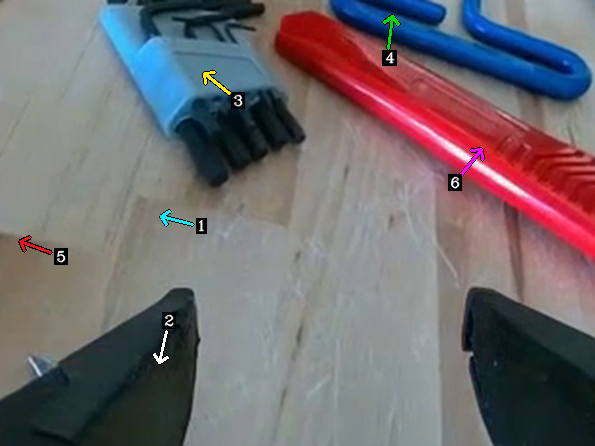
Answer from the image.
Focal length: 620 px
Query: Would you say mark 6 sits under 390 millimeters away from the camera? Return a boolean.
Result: true
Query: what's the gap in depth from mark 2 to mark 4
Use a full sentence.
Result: Along the optical axis, mark 4 lies beyond mark 2 by 153 millimeters.
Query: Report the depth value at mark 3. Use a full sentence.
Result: The distance from the camera to mark 3 is 184 millimeters.
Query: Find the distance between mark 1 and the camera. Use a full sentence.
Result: From where the picture was taken, mark 1 is about 170 millimeters away.
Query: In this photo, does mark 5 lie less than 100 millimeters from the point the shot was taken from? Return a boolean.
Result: false
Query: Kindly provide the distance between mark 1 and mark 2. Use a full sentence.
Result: distance from mark 1 to mark 2 is roughly 95 millimeters
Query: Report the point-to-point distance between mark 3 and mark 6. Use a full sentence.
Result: In the real scene, mark 3 and mark 6 are separated by 88 millimeters, point to point.
